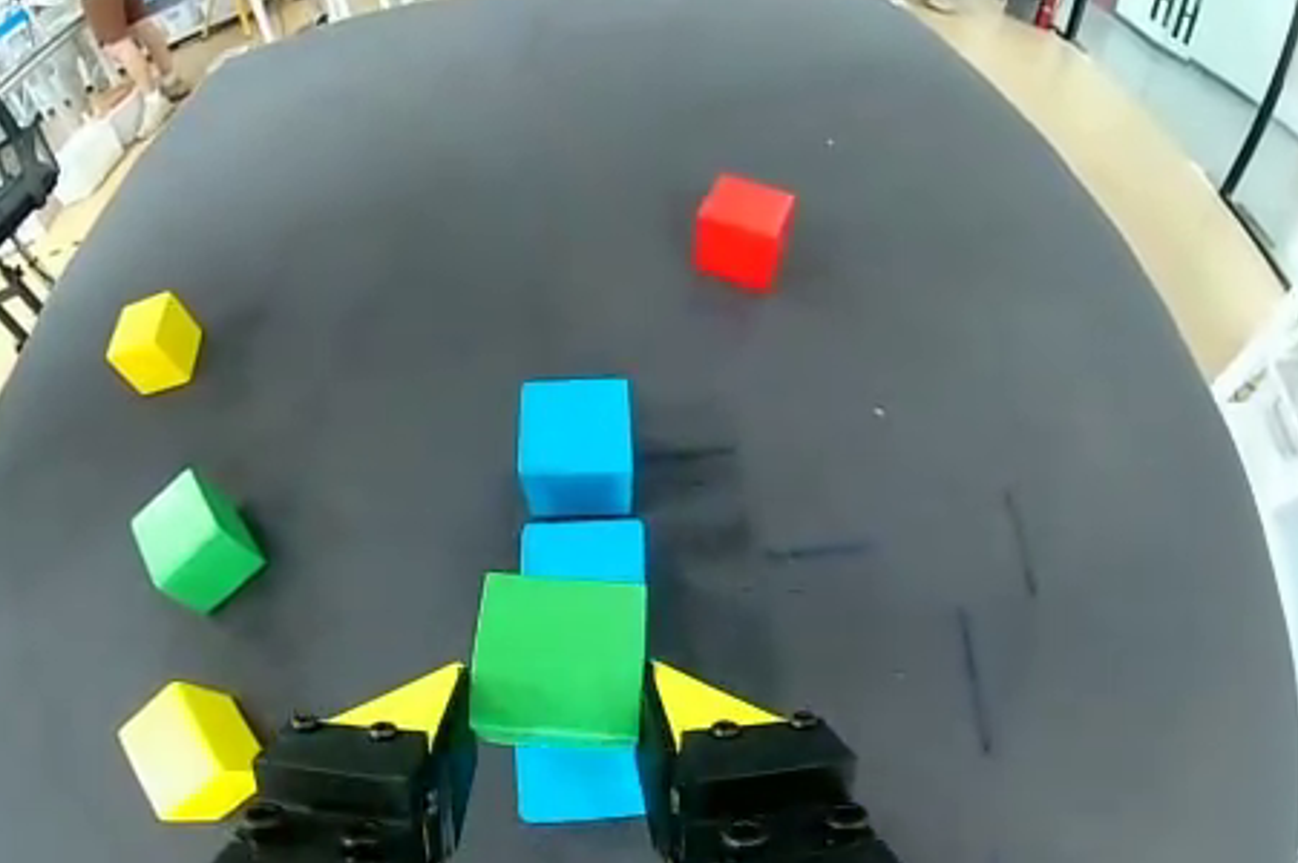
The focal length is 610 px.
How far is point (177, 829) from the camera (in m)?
0.136
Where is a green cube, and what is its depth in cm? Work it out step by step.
Position in the image: (562, 660)
Opposite edges: (470, 660), (646, 660)
Apparent size = 646 - 470 = 176 px
Physical size: about 3.0 cm
Distance = focal length * physical size / apparent size = 610 * 3.0 / 176 = 10.4 cm
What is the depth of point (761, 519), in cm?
17.7
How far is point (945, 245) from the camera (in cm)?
23.1
